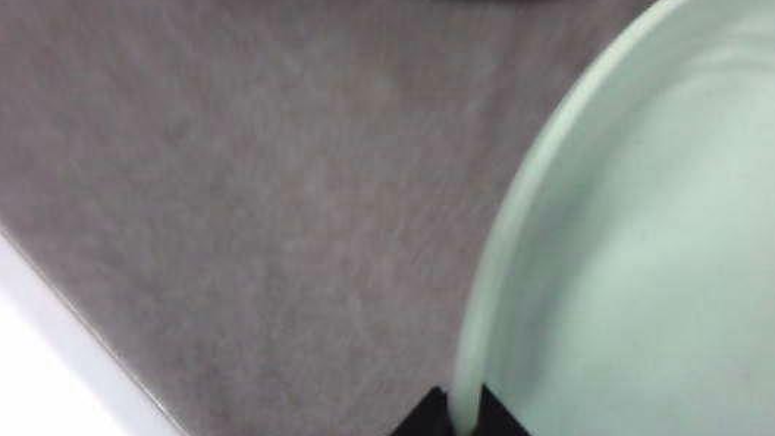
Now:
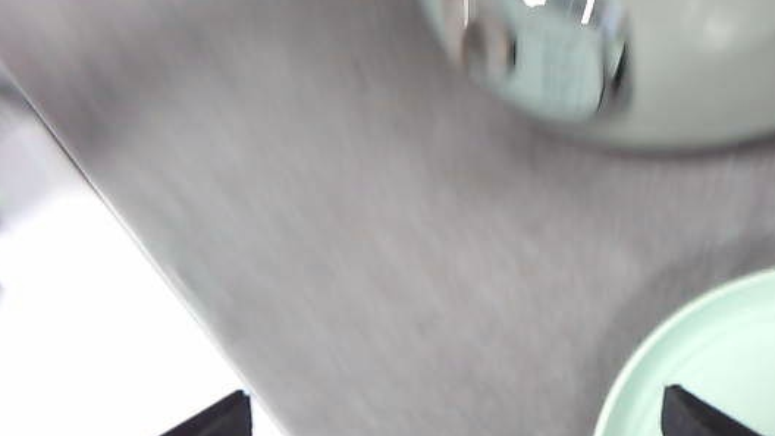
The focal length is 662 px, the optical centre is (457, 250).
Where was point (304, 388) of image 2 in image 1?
[30, 188]
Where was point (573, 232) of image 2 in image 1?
[338, 52]
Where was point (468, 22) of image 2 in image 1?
out of view
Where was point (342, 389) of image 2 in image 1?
[76, 192]
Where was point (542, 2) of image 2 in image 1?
out of view
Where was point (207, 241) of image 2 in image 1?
out of view
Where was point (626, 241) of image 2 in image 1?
[389, 67]
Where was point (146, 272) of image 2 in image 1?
out of view
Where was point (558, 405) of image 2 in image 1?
[308, 219]
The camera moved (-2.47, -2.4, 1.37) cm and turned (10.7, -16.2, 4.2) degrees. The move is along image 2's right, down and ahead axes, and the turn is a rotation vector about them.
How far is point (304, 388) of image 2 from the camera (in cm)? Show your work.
Same point in image 1: (30, 188)
Lens distortion: small
With the camera's turn undone = (30, 188) rotated by (-10.7, 16.2, -4.2) degrees = (260, 334)
Disparity in y = 334 - 388 = -54 px
Pixels from centre = 334 - 250 = 84 px
Depth = (focal length * move down - pixels from centre * move ahead) / disparity = (662 * (-2.4) - 84 * 1.37) / (-54) = (-1588.8 - 115.08) / (-54) = -1703.88 / (-54) = 31.6 cm
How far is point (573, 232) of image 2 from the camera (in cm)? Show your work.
Same point in image 1: (338, 52)
Lens distortion: small
With the camera's turn undone = (338, 52) rotated by (-10.7, 16.2, -4.2) degrees = (519, 185)
Disparity in x = 519 - 573 = -54 px
Pixels from centre = 519 - 457 = 62 px
Depth = (focal length * move right - pixels from centre * move ahead) / disparity = (662 * (-2.47) - 62 * 1.37) / (-54) = (-1635.14 - 84.94) / (-54) = -1720.08 / (-54) = 31.9 cm
